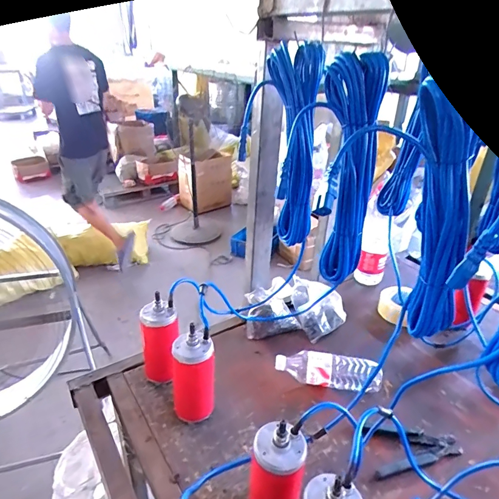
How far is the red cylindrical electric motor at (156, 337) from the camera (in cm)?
82.0
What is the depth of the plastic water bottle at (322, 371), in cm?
85.0
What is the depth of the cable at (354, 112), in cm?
58.8
